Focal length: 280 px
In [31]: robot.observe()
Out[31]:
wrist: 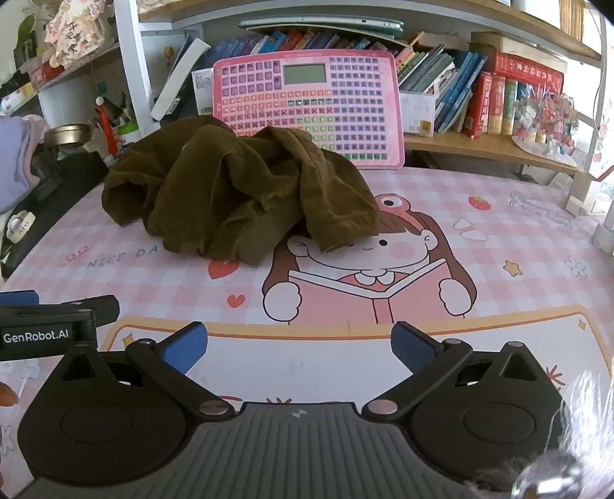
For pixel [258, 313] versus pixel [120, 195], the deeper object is pixel [120, 195].
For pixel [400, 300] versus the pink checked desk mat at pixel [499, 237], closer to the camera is pixel [400, 300].
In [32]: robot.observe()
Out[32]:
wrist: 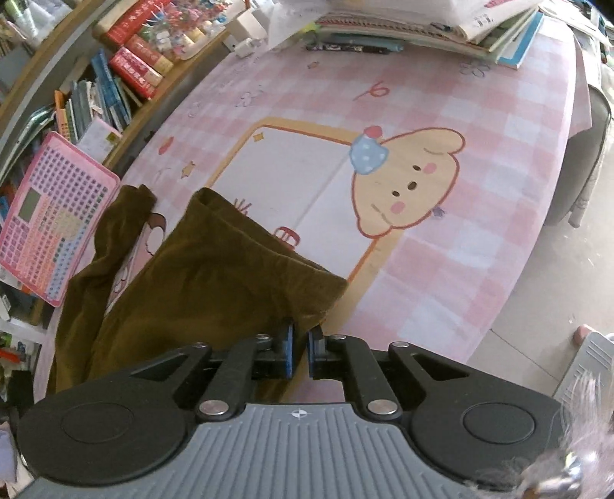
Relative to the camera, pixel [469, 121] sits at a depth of 16.8cm.
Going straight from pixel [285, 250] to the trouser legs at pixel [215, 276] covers 6.9cm.
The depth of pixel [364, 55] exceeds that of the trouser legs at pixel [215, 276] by 3.8cm.
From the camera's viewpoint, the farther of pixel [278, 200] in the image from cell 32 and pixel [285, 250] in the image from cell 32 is pixel [278, 200] in the image from cell 32.
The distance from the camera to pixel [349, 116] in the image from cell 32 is 22.8cm.
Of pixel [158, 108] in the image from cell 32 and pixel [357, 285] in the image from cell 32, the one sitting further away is pixel [158, 108] in the image from cell 32.
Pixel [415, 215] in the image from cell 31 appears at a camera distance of 33.9cm.
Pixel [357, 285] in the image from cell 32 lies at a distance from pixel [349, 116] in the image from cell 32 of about 15.1cm.
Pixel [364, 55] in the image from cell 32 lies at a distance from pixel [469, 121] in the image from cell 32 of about 16.1cm.
